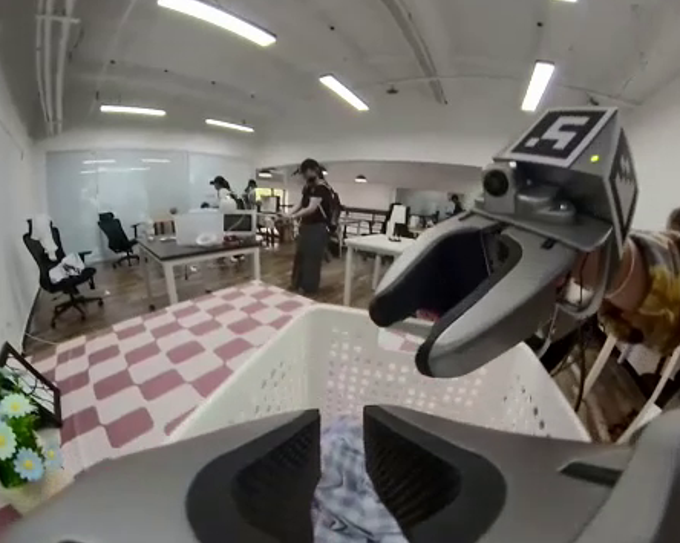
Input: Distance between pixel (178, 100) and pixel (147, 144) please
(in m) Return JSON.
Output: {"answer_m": 1.147}
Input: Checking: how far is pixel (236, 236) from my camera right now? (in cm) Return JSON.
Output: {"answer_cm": 187.4}
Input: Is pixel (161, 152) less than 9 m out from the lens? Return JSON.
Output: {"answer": true}
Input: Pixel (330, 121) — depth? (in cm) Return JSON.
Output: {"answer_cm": 474.2}
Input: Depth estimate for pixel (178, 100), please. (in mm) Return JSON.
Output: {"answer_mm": 3743}
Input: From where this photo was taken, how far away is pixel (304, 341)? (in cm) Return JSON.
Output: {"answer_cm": 26.4}
